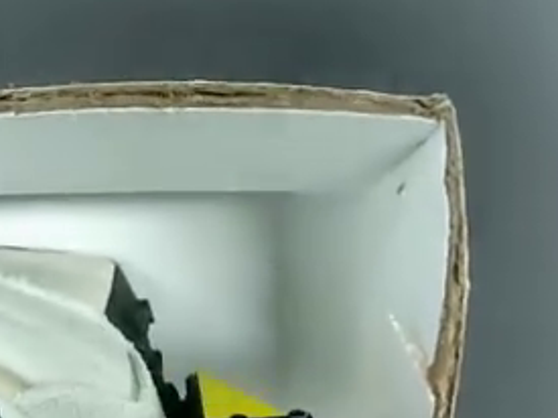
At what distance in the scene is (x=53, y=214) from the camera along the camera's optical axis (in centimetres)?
14.2

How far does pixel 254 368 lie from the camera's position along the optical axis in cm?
16.3

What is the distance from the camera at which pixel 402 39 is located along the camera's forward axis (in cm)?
19.9

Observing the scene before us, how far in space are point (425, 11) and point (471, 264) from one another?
13.2 cm

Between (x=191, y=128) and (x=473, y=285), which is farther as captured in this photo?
(x=473, y=285)

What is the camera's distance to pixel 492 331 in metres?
0.209

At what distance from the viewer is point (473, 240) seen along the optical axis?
205 millimetres

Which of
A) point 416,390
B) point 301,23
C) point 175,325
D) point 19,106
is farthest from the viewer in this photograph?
point 301,23

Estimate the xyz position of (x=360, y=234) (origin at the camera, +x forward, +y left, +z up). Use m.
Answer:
(0.110, -0.021, -0.006)

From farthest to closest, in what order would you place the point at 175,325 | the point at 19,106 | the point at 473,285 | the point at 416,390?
the point at 473,285 → the point at 175,325 → the point at 416,390 → the point at 19,106

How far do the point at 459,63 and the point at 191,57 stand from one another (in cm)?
14.3

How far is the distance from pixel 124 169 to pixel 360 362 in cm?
7.6

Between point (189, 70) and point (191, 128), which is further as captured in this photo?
point (189, 70)

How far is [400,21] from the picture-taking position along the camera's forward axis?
20.0 cm

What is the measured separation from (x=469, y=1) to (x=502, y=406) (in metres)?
0.234

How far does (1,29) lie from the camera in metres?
0.144

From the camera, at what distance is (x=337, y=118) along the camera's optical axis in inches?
2.85

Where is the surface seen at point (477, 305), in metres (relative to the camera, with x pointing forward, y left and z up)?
(0.205, -0.107, -0.048)

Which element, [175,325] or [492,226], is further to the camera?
[492,226]

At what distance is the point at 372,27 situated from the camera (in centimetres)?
19.4

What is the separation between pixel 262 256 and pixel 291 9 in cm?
11.1

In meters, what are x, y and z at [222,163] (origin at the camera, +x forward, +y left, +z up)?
(0.090, 0.012, 0.010)
